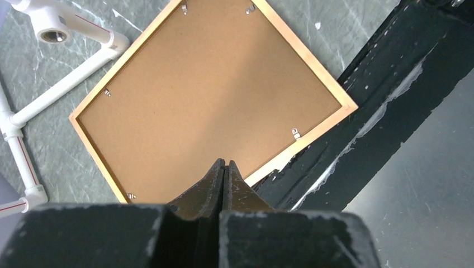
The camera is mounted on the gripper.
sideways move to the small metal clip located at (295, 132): Right 9.5 centimetres.
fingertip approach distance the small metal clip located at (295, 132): 15.8 centimetres.
